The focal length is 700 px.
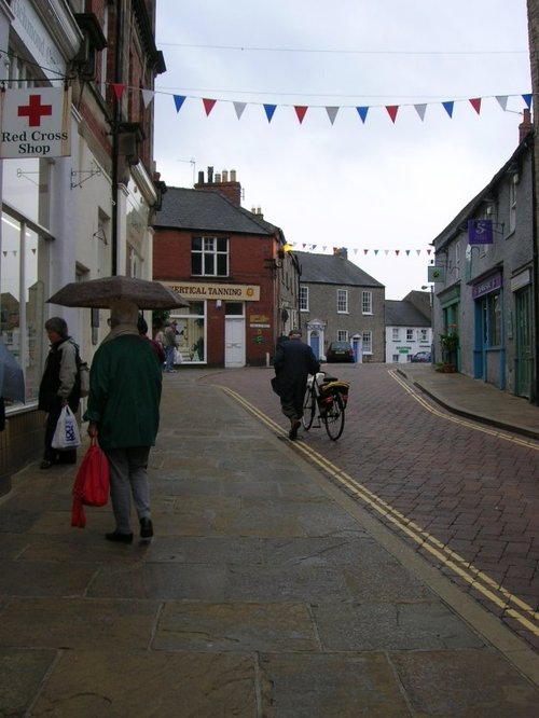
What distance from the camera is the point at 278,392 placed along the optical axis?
10.4 m

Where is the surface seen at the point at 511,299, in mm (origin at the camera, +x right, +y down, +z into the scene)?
(5864, -1450, 16844)

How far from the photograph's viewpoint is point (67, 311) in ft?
30.4

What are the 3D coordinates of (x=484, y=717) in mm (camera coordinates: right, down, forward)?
(859, 1431, 2775)

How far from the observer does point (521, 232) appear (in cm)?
1580

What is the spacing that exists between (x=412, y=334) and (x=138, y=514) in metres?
66.2

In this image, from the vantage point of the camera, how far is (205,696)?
2.89m

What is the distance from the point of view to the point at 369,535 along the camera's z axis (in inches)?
211

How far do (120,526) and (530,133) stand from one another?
41.1 feet

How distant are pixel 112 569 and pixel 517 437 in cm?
788

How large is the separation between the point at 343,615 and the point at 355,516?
7.02 ft

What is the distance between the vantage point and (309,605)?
3.94m

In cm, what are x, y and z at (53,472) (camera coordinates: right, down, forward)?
(-226, 119, 726)

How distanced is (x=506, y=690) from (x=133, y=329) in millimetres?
3368

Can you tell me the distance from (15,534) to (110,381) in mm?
1387

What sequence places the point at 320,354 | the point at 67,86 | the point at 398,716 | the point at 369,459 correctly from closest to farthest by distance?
the point at 398,716 < the point at 67,86 < the point at 369,459 < the point at 320,354

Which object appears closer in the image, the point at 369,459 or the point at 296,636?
the point at 296,636

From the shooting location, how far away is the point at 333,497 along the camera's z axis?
21.8 feet

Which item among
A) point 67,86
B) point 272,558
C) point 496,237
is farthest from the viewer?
point 496,237

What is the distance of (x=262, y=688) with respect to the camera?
297 centimetres

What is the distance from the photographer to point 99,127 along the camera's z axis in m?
11.4

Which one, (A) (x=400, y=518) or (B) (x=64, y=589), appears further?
(A) (x=400, y=518)

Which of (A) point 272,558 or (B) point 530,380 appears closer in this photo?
(A) point 272,558
